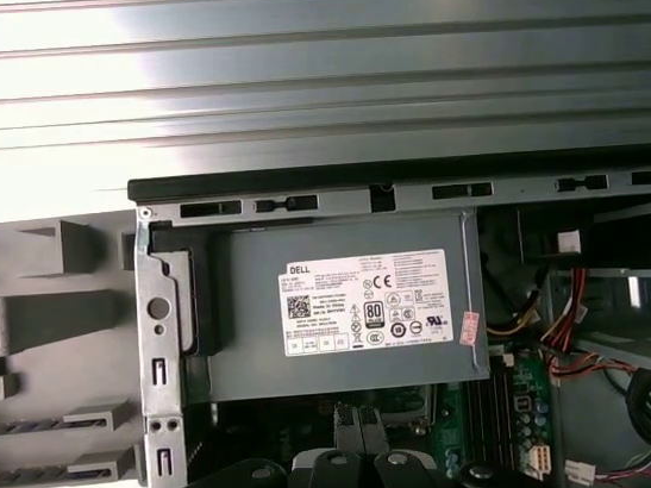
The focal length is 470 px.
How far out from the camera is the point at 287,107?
0.382 meters

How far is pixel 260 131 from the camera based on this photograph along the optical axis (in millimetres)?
381

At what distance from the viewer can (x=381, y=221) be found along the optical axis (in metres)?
0.218

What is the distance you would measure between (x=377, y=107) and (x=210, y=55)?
0.143m

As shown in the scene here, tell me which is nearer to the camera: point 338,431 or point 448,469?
point 338,431

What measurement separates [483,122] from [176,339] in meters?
0.301

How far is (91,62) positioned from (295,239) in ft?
0.929

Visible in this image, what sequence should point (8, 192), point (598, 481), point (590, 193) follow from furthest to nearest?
point (8, 192) → point (598, 481) → point (590, 193)

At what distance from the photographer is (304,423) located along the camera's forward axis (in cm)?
34.7

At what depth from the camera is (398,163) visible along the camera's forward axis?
20.9 centimetres

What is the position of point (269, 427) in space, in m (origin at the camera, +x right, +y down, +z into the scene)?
(-0.042, 0.137, 0.349)

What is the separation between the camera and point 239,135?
38.0 centimetres

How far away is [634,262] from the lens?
0.895ft

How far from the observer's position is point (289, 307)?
21.5 centimetres

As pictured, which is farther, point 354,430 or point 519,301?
point 519,301

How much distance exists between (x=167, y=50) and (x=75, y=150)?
0.360 ft

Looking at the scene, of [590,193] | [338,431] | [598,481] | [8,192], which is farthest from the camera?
[8,192]

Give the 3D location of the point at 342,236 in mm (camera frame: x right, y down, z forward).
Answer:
(8, -4, 217)

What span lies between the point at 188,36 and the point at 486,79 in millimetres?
246

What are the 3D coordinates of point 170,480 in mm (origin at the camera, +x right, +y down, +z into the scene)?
(-65, 99, 195)

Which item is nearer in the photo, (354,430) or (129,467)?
(354,430)

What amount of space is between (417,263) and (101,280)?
0.263 meters

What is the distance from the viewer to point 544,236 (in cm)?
22.5
